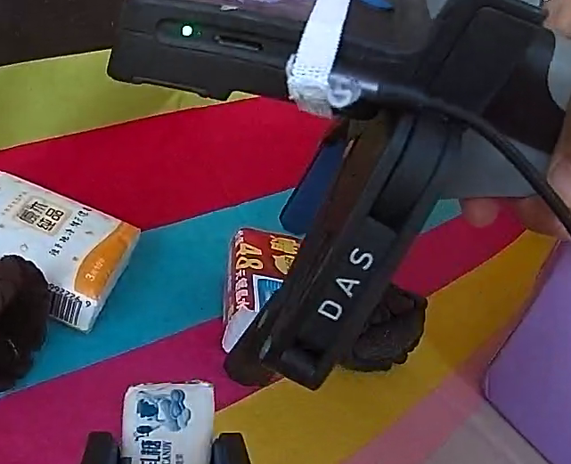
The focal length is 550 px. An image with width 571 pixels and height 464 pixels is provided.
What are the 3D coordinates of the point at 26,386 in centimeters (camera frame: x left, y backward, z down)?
(9.4, -17.9, 5.6)

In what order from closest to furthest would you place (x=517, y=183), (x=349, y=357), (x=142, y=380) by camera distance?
1. (x=517, y=183)
2. (x=142, y=380)
3. (x=349, y=357)

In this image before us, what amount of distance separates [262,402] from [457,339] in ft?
0.443

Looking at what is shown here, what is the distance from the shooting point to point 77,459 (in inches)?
6.38

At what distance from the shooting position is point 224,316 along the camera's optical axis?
23.3 centimetres

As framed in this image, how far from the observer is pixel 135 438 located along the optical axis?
10.9 centimetres

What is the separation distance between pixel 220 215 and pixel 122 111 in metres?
0.080

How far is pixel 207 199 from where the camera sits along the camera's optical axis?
313 millimetres

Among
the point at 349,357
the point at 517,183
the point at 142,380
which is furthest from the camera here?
the point at 349,357

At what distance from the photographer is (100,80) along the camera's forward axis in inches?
10.72

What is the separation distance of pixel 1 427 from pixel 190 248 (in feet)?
0.463

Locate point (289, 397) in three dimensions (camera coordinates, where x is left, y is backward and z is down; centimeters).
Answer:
(-0.3, -21.8, 6.7)

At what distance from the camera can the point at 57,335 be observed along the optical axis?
204mm

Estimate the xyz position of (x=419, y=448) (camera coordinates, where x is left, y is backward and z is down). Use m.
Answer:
(-0.060, -0.217, 0.089)

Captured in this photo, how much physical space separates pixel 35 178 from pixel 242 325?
5.02 inches

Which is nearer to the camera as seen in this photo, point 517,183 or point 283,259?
point 517,183

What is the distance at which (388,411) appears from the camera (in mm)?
231

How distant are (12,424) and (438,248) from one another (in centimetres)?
29.6

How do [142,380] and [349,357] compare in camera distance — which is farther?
[349,357]

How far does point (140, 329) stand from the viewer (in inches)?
8.76

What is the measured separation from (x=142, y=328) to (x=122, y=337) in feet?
0.036

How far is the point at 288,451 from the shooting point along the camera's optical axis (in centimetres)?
19.5
